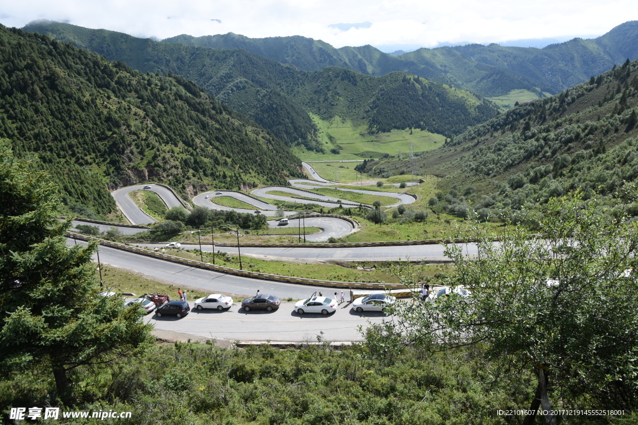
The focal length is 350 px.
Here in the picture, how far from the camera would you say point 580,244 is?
1042 cm

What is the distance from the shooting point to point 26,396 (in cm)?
1261

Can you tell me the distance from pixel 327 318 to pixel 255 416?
42.1 feet

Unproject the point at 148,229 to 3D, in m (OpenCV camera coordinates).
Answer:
(-35.10, 3.47, 71.12)

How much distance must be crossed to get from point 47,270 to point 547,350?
16.5 metres

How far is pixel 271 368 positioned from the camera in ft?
54.3

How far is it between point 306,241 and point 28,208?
1801 inches

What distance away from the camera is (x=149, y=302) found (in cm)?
2841

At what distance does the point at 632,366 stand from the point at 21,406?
60.5 feet

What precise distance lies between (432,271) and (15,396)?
32087 millimetres

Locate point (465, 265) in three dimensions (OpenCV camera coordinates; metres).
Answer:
(5.16, 1.86, 12.14)

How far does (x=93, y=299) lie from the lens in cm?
1352

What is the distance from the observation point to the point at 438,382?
14703 millimetres

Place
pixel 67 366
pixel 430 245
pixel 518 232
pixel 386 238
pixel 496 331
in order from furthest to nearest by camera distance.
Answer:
pixel 386 238 → pixel 430 245 → pixel 67 366 → pixel 518 232 → pixel 496 331

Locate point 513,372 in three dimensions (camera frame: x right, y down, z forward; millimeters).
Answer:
(7132, 5884, 12688)

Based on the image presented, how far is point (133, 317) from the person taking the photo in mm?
13555

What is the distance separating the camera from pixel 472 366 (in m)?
15.8

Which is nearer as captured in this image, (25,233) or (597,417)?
(597,417)

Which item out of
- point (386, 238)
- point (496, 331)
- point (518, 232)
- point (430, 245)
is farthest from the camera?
point (386, 238)

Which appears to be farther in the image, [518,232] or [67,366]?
[67,366]

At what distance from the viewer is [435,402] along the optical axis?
43.4ft

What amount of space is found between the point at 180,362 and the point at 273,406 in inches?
242
